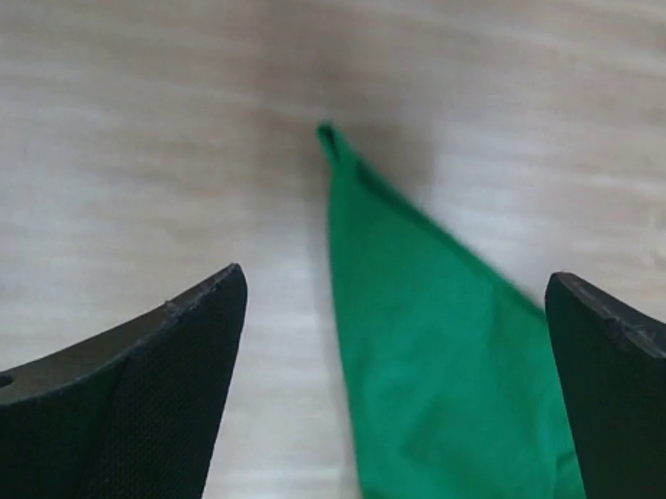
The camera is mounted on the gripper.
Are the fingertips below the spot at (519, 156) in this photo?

Yes.

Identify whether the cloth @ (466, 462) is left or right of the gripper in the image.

For the cloth @ (466, 462), it's right.

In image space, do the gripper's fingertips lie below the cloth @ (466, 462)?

No.

